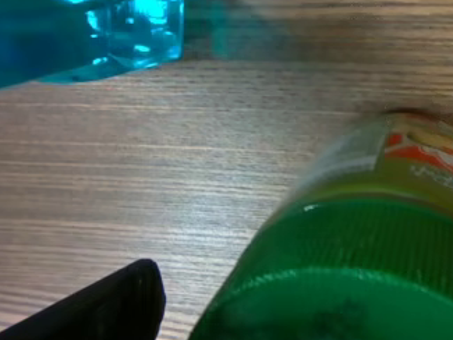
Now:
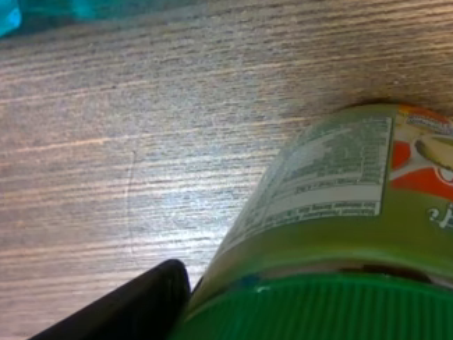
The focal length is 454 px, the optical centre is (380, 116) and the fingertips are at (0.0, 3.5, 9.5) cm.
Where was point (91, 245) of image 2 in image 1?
[172, 230]
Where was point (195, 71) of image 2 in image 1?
[294, 109]
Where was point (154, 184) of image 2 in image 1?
[237, 189]
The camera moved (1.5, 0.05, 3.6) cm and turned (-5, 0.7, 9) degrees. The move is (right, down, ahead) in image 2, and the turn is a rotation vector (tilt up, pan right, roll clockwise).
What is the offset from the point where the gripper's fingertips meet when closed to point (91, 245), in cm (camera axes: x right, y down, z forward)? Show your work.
Match in image 1: (172, 230)
Lens distortion: small
Corrected for the turn = (172, 230) rotated by (5, -0.7, -9) degrees = (187, 220)
Shift in x = 187 − 91 = 96 px
Pixels from centre = 187 − 380 = -193 px
Depth = (focal length × move right − pixels from centre × move ahead) / shift = (454 × 1.5 − (-193) × 3.6) / 96 = (681 − (-694.8)) / 96 = 1375.8 / 96 = 14.3 cm
Right of the camera = (x − centre x) × depth / focal length = (91 − 380) × 14.3 / 454 = -9.1 cm
Down from the camera = (y − centre y) × depth / focal length = (245 − 116) × 14.3 / 454 = 4.1 cm
Offset = (right, down, depth) − fingertips = (-9.1, 4.1, 14.3) − (0.0, 3.5, 9.5) = (-9.1, 0.6, 4.8) cm
Would the fingertips close on that exact spot? no
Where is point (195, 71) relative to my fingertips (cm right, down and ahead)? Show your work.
Match in image 1: (294, 109)
Lens distortion: small
Corrected for the turn = (294, 109) rotated by (5, -0.7, -9) degrees = (285, 83)
Shift in x = 285 − 195 = 90 px
Pixels from centre = 285 − 380 = -95 px
Depth = (focal length × move right − pixels from centre × move ahead) / shift = (454 × 1.5 − (-95) × 3.6) / 90 = (681 − (-342)) / 90 = 1023 / 90 = 11.4 cm
Right of the camera = (x − centre x) × depth / focal length = (195 − 380) × 11.4 / 454 = -4.6 cm
Down from the camera = (y − centre y) × depth / focal length = (71 − 116) × 11.4 / 454 = -1.1 cm
Offset = (right, down, depth) − fingertips = (-4.6, -1.1, 11.4) − (0.0, 3.5, 9.5) = (-4.6, -4.6, 1.9) cm
Would the fingertips close on that exact spot? no
